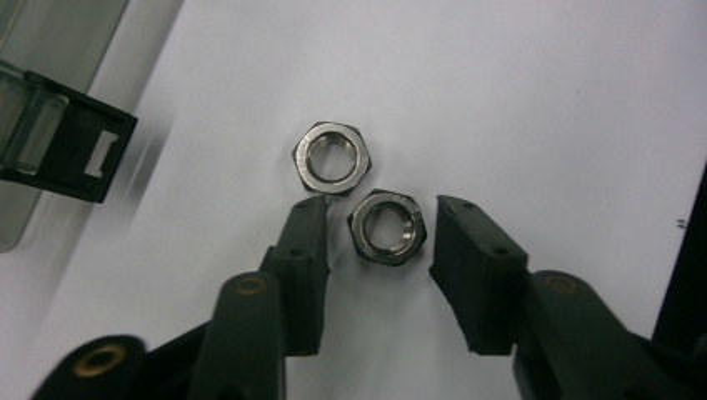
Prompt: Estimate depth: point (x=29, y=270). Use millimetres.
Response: Roughly 109 millimeters from the viewpoint.

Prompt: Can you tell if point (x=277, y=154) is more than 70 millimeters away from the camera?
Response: yes

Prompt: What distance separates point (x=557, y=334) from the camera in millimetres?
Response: It's 55 millimeters away.

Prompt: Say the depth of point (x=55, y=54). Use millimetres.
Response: 110 millimeters, roughly.

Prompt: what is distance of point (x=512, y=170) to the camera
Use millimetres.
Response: That's 118 millimeters.

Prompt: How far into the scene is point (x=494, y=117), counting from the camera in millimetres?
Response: 119 millimeters.

